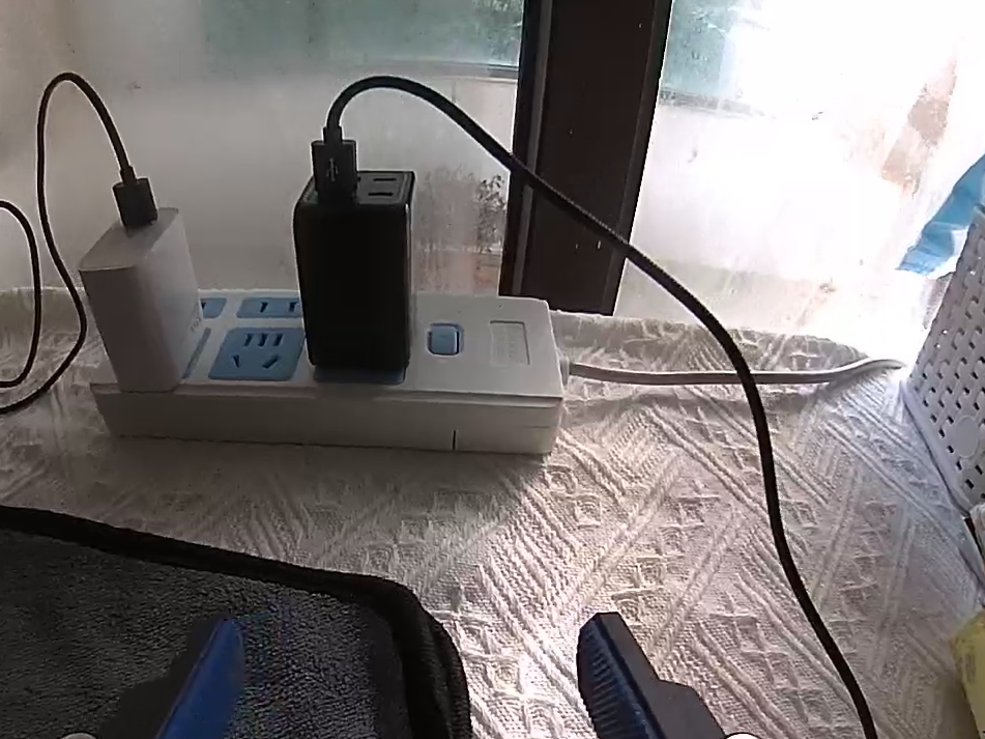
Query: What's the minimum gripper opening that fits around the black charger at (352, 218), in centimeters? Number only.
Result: 3.8
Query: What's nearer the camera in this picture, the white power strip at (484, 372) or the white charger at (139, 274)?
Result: white charger
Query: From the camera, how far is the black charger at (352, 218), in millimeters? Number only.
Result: 191
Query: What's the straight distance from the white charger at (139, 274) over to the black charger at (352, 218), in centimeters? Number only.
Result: 7.4
